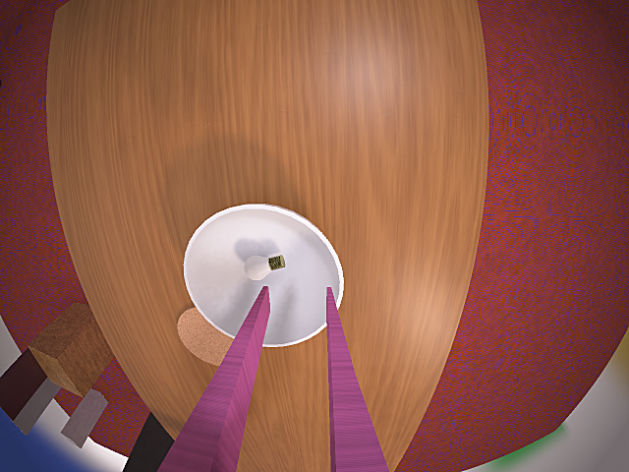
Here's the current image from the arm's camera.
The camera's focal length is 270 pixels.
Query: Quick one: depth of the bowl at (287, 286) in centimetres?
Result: 25.4 cm
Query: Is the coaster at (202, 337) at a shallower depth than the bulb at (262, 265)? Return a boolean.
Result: False
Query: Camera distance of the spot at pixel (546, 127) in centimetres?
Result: 100.7 cm
